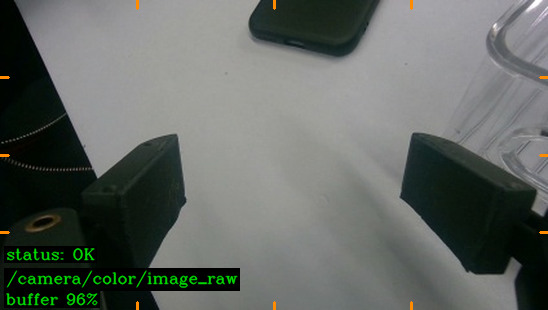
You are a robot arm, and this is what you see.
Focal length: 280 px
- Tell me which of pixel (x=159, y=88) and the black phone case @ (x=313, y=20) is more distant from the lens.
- pixel (x=159, y=88)
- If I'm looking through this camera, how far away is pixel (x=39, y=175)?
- 24.6 centimetres
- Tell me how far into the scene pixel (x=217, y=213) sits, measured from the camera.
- 15.5 centimetres
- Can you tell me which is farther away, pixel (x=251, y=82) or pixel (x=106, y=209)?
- pixel (x=251, y=82)
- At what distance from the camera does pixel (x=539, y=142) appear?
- 12.3 centimetres
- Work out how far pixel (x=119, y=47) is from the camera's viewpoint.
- 24.0 centimetres
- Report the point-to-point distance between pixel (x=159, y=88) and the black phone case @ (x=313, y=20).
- 11.8 centimetres
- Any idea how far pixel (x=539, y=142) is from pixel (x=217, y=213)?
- 15.6 centimetres
